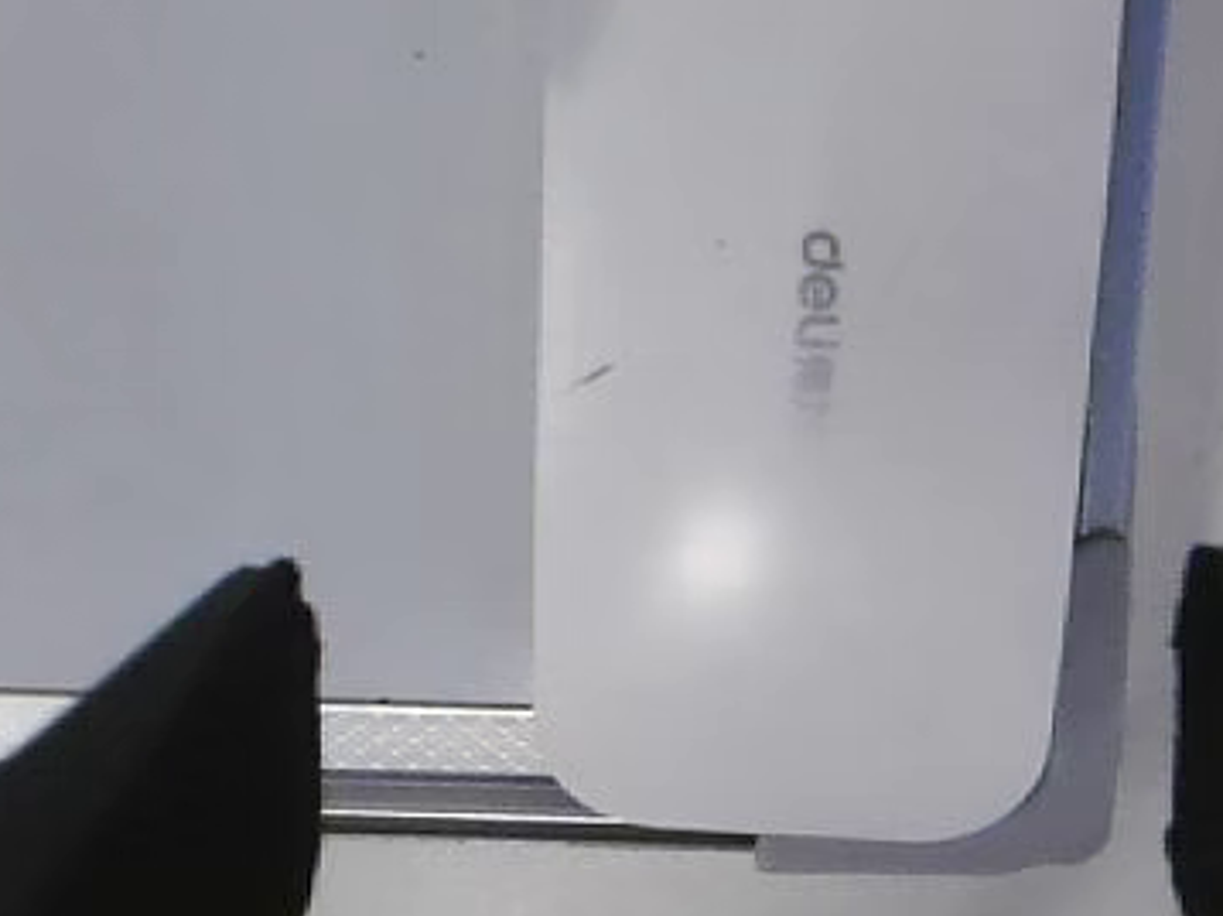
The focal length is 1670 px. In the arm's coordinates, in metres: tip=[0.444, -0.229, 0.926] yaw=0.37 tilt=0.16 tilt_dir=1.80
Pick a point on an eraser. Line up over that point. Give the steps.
Eraser: at (825, 258)
Going straight down, the gripper lands at: (714, 392)
Gap right in the image ≈ 0.012 m
Gap up in the image ≈ 0.015 m
Image right, in the arm's axes = (cos(yaw), sin(yaw)) = (cos(0.37), sin(0.37)) = (0.932, 0.362)
Image up, in the arm's axes = (-sin(yaw), cos(yaw)) = (-0.362, 0.932)
Move = gap right × image right + gap up × image up = 0.012 × (0.932, 0.362) + 0.015 × (-0.362, 0.932) = (0.006, 0.018) m
Target = tip + move = (0.444, -0.229) + (0.006, 0.018) = (0.450, -0.211) m
Length of the move = √(0.006² + 0.018²) = 0.019 m
Lined up before the move (within 0.02 m)? 0.019 < 0.02, so yes
